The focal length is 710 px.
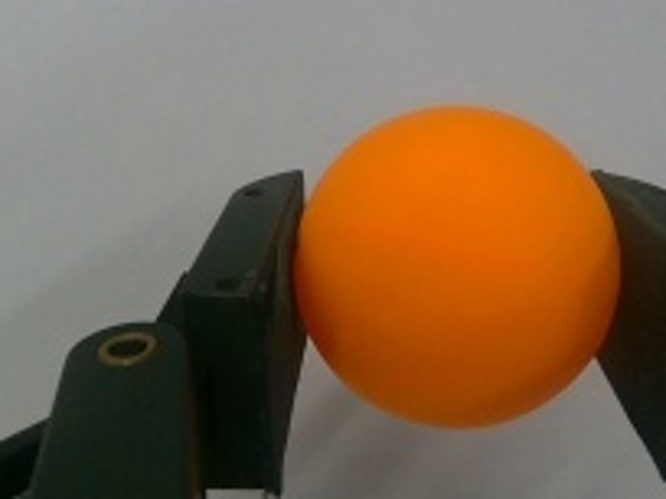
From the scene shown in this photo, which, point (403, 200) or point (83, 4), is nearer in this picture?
point (403, 200)

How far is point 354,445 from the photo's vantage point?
13.5 centimetres

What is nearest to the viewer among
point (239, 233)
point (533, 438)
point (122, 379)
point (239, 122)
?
point (122, 379)

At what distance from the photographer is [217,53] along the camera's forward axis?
17.5 cm

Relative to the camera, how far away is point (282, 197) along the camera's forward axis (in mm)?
100

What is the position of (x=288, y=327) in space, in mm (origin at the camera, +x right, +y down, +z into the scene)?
(-5, 10, 90)

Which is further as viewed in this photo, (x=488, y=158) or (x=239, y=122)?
(x=239, y=122)

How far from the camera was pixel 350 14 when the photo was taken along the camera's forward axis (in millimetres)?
183

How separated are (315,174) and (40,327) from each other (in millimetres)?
65

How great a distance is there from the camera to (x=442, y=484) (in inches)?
5.21

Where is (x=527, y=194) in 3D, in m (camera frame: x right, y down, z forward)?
(0.023, -0.007, 0.084)

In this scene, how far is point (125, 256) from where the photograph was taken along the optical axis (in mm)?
150

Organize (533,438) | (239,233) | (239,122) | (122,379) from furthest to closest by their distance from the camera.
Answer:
1. (239,122)
2. (533,438)
3. (239,233)
4. (122,379)

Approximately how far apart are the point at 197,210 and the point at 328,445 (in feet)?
0.19

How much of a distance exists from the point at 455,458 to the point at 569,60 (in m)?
0.11

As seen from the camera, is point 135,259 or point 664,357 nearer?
point 664,357

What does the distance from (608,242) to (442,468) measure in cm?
6.3

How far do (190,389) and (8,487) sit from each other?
0.02 metres

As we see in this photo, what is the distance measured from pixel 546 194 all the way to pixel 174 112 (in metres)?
0.11

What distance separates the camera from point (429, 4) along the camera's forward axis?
186 mm

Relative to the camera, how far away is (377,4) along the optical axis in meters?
0.18

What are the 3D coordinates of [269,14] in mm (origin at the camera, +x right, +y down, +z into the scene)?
(-16, -61, 182)

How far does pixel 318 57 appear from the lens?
0.578 ft
